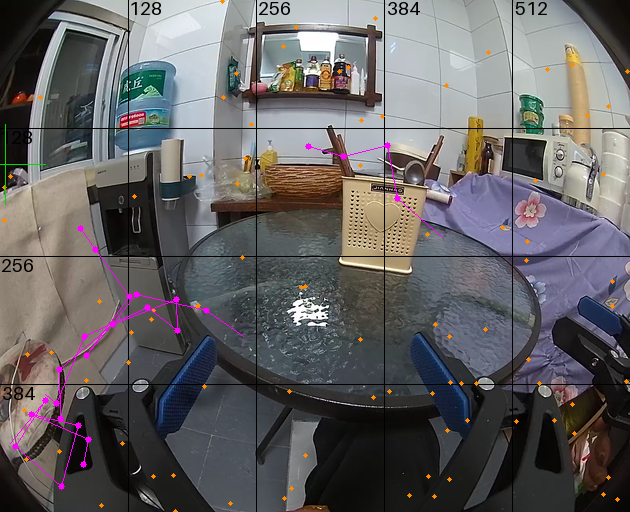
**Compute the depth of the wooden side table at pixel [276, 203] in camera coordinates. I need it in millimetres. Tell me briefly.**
Looks like 945 millimeters.

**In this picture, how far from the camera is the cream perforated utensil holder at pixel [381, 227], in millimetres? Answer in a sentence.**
The camera is 386 millimeters from the cream perforated utensil holder at pixel [381, 227].

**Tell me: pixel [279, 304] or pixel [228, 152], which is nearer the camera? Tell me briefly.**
pixel [279, 304]

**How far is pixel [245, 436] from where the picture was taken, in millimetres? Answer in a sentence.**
Pixel [245, 436] sits about 700 millimeters away.

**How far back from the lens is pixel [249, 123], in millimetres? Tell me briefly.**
Around 1197 millimeters.

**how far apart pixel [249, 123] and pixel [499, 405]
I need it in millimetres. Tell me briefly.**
Somewhere around 1503 millimeters.

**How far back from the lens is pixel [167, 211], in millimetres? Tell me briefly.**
844 millimeters.

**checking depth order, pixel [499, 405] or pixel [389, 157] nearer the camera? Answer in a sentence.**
The nearer one is pixel [499, 405].

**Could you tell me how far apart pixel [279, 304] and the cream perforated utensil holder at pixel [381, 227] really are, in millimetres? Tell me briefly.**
Approximately 206 millimeters.

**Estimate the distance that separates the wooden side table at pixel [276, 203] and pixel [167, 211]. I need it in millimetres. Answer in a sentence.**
My estimate is 461 millimeters.

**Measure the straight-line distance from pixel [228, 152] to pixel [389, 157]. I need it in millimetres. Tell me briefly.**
Roughly 829 millimeters.

